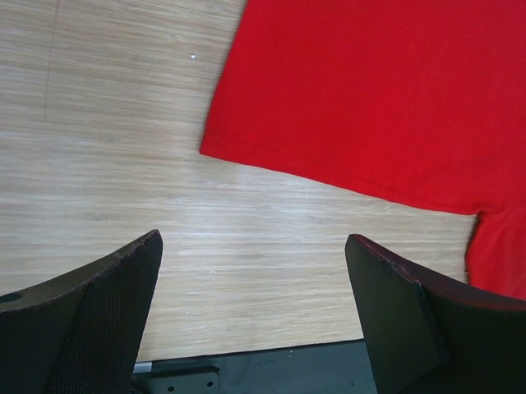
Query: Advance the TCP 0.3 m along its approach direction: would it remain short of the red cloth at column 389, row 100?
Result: No.
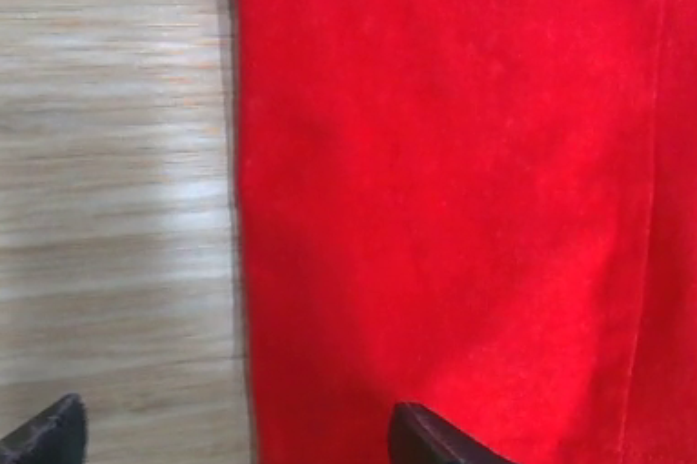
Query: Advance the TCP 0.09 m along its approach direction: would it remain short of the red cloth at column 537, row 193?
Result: No.
